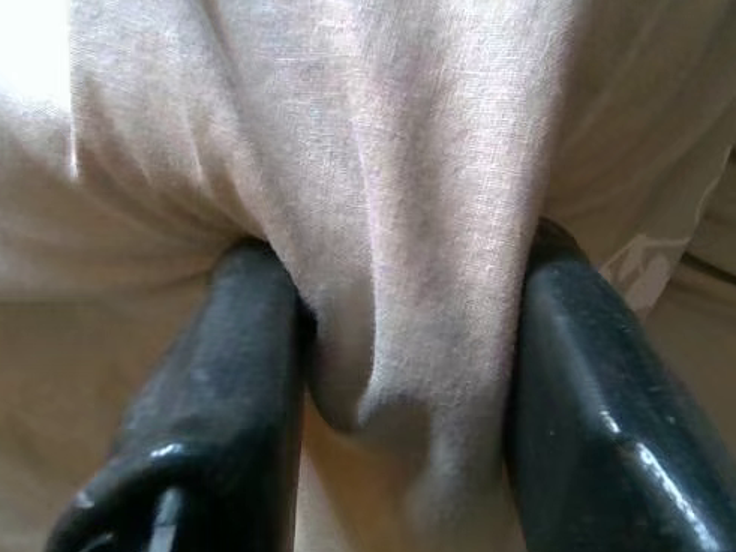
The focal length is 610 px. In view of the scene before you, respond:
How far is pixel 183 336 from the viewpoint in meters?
0.064

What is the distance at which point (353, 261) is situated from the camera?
2.73 inches

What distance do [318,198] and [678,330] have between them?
0.156 meters

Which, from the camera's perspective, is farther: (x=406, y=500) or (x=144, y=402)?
(x=406, y=500)

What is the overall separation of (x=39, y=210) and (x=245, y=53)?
1.58 inches

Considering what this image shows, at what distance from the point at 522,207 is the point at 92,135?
5.4 centimetres

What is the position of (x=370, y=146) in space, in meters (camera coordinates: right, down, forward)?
(0.000, -0.014, 0.066)

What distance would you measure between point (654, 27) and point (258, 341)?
0.215 ft

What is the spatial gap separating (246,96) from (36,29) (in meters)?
0.032

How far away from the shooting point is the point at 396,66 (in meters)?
0.065

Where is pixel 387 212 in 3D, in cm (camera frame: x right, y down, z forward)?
(0.2, -0.7, 6.8)

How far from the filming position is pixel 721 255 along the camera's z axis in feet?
0.594

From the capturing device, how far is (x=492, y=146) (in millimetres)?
66

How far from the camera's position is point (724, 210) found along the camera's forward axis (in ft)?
0.591

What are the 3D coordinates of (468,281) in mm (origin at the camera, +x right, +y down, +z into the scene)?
(11, 1, 67)

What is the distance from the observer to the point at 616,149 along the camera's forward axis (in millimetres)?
90

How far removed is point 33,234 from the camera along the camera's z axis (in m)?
0.089

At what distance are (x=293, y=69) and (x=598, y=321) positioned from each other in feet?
0.142

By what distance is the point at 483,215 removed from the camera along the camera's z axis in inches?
2.62
